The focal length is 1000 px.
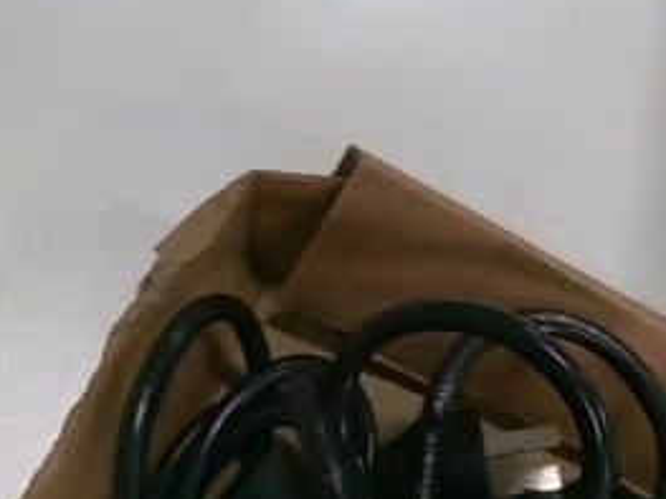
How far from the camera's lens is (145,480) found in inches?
8.41

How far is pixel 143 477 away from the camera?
8.38 inches

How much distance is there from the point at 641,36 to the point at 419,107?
0.328ft

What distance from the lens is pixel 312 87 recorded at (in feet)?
1.063

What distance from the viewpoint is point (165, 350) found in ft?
0.723

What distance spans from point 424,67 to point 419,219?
111mm

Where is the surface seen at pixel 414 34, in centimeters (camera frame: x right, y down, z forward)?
(2.8, -7.1, 34.4)

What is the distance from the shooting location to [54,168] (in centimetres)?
28.9

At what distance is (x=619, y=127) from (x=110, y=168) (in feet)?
0.574

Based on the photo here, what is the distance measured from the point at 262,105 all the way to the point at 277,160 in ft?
0.065

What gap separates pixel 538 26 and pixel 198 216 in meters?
0.178

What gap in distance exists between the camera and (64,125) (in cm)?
29.6

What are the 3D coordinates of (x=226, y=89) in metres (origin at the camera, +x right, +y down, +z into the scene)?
(-0.032, -0.048, 0.315)

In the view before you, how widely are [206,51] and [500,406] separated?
0.143 metres

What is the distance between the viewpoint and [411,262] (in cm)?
25.3

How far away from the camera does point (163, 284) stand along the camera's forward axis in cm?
22.7

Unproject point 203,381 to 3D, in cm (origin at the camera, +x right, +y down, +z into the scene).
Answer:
(-3.3, 3.4, 25.4)

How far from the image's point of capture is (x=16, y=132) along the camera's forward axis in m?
0.291
